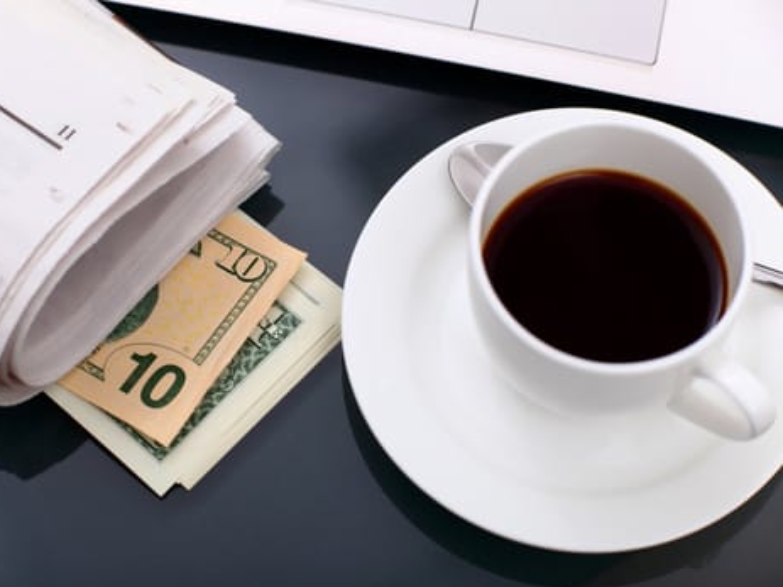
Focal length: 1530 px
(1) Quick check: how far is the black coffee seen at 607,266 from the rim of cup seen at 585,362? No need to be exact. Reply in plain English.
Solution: About 47 millimetres, straight-line.
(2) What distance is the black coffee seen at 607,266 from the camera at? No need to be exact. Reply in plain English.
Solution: Maybe 403 millimetres.
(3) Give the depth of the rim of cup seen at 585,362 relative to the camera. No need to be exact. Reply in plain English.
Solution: That's 365 millimetres.
